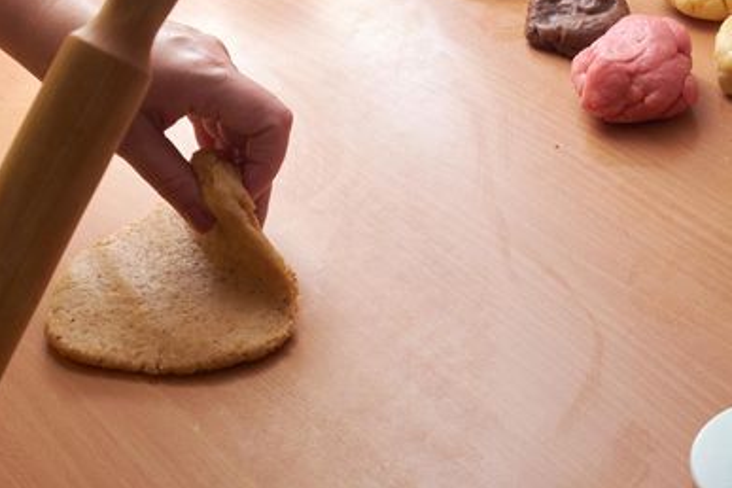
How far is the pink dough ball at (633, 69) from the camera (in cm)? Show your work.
Edge pixels: (570, 69), (693, 69)
Physical size ≈ 9.6 cm
Size in pixels = 693 - 570 = 123 px
Focal length ≈ 1230 px
Depth = focal length × physical size / size in pixels = 1230 × 9.6 / 123 = 96.0 cm
